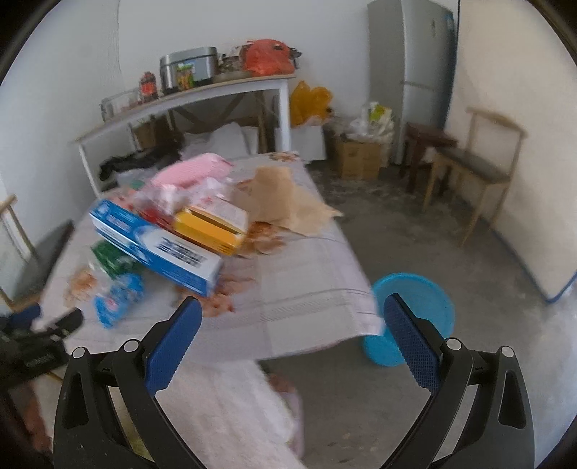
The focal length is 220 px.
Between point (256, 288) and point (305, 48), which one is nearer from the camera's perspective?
point (256, 288)

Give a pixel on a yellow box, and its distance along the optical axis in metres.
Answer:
[208, 227], 0.209 metres

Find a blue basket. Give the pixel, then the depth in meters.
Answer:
[434, 305], 0.525 meters

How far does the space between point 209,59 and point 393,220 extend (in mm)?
1210

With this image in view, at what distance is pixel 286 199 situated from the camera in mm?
316

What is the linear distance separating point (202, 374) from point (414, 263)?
936 millimetres

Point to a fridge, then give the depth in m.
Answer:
(414, 71), 1.144 m

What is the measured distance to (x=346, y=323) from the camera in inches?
8.44

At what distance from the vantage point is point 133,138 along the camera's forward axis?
4.325 ft

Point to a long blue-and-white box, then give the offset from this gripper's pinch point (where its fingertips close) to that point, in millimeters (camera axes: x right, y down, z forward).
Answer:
(154, 245), offset (-159, -27, 87)

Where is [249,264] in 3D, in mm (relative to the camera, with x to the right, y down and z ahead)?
(-59, 36, 289)

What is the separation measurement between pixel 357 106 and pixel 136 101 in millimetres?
1929

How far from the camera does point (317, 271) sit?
0.893ft

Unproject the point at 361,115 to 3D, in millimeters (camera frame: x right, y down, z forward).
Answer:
(668, -1223, 1930)

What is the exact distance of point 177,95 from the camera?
633 mm

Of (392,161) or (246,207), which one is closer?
(246,207)

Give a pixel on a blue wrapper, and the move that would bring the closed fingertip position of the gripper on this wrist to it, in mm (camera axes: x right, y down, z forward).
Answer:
[117,299], offset (-226, 43, 78)

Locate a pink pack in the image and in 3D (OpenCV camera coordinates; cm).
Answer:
[191,172], at (-12.6, -7.8, 24.4)

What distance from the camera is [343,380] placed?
53.5 cm

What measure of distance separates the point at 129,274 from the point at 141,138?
5.615 feet

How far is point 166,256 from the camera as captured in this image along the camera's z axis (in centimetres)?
21.4

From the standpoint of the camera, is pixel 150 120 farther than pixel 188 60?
Yes

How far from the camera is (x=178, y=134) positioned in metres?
1.71
